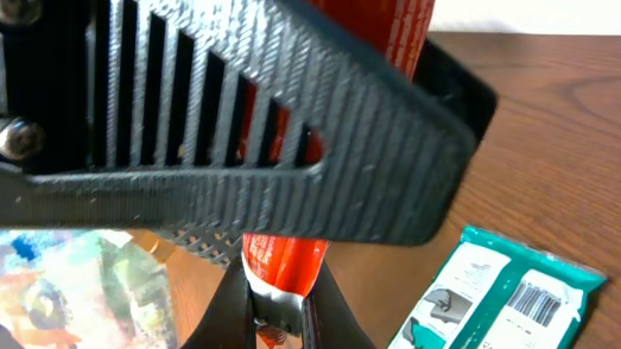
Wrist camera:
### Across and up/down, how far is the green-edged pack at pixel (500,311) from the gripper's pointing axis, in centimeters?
right by 22.2 cm; down by 23.1 cm

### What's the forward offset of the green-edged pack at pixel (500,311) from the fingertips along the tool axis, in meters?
~0.201 m

